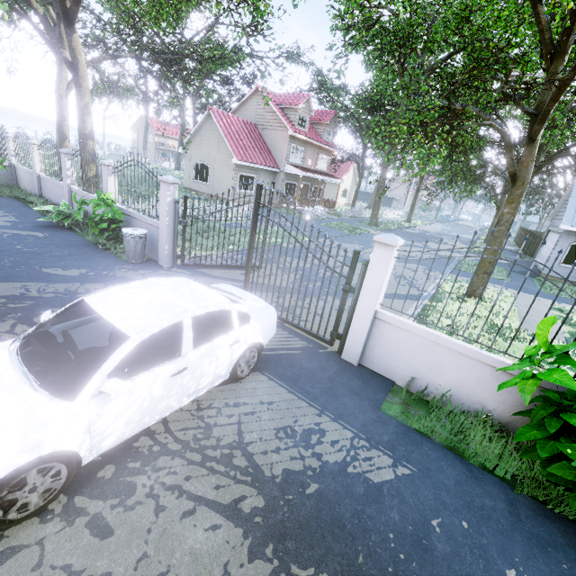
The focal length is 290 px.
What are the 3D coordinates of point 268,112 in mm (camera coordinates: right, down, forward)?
(-1666, -15149, 24797)

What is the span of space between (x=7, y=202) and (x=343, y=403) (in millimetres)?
15854

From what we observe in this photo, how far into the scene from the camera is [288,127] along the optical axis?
2372 centimetres

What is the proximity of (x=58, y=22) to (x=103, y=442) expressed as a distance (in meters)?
20.1

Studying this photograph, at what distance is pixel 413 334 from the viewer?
5.08m

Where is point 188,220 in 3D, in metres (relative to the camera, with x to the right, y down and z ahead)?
(-4.95, -3.34, 14.34)

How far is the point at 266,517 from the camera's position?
9.66 ft

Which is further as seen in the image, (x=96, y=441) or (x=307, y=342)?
(x=307, y=342)

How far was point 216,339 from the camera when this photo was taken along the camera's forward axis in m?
3.96

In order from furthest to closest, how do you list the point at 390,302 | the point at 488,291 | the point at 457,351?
the point at 488,291 → the point at 390,302 → the point at 457,351

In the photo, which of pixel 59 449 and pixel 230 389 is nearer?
pixel 59 449

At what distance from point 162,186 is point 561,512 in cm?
991

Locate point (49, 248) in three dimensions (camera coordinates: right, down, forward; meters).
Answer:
(-6.99, -1.14, 8.42)

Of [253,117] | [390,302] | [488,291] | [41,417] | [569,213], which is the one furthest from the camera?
[253,117]

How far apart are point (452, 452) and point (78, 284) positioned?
319 inches

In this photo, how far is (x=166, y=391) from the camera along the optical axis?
3.41 meters

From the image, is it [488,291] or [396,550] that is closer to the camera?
[396,550]

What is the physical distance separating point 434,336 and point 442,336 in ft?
0.40

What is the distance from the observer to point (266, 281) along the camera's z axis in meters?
9.20

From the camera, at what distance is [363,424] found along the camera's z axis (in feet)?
14.2

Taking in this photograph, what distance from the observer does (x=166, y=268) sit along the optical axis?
28.3 feet

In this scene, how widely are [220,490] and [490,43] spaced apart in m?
22.0

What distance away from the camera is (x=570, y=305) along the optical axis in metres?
12.8
